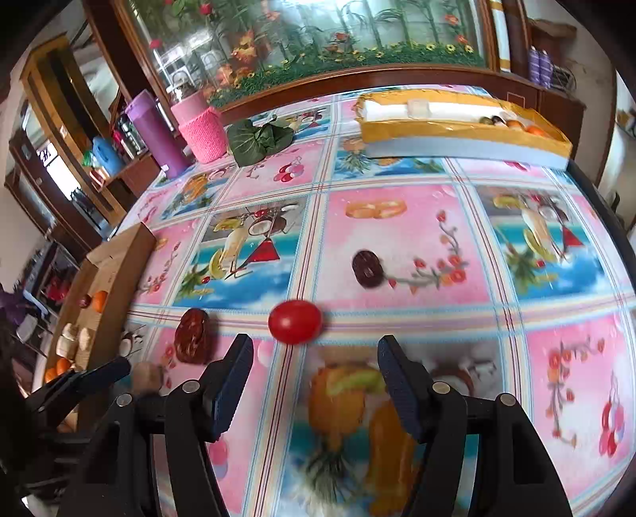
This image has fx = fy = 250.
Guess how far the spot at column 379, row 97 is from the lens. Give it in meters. 0.32
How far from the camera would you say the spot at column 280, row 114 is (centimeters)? 44
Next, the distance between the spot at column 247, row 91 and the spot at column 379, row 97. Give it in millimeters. 1064
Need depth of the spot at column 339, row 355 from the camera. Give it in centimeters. 14
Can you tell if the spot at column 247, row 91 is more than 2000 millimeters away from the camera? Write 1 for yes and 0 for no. 0
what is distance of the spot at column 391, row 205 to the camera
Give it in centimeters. 20
